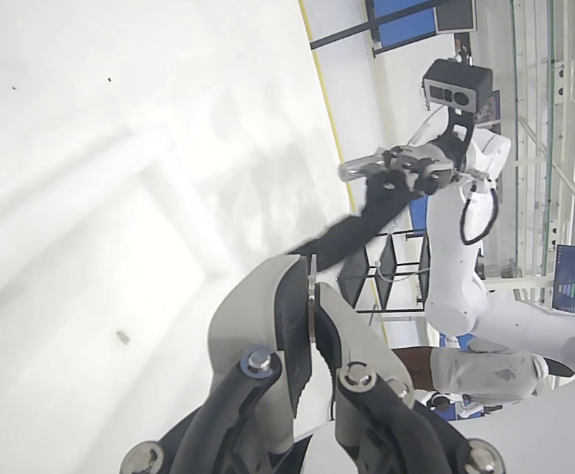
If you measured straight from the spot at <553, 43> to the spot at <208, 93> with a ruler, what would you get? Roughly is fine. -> approximately 5.4 m
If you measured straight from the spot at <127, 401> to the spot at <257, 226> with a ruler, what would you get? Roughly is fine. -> approximately 0.3 m
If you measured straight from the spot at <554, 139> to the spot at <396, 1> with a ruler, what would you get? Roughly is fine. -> approximately 2.8 m
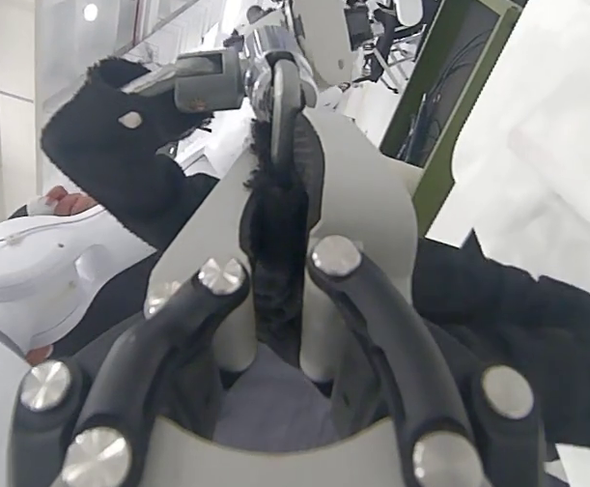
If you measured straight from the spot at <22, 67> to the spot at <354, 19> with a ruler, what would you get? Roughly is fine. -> approximately 4.3 m
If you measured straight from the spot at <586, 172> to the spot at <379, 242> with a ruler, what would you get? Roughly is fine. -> approximately 0.3 m
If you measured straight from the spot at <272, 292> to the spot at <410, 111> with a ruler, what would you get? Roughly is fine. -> approximately 0.9 m
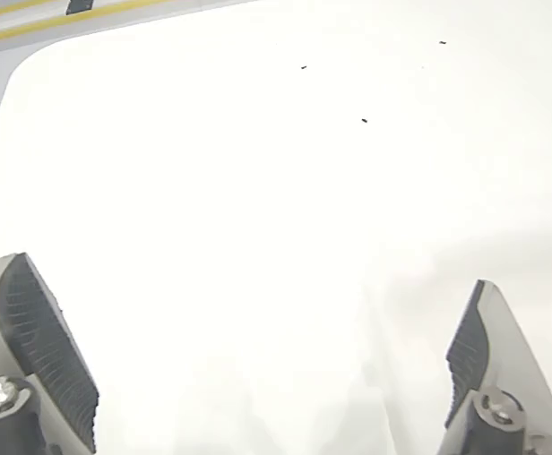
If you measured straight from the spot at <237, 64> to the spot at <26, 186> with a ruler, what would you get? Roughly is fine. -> approximately 0.2 m
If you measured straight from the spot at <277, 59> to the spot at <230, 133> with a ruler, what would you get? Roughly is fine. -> approximately 0.1 m
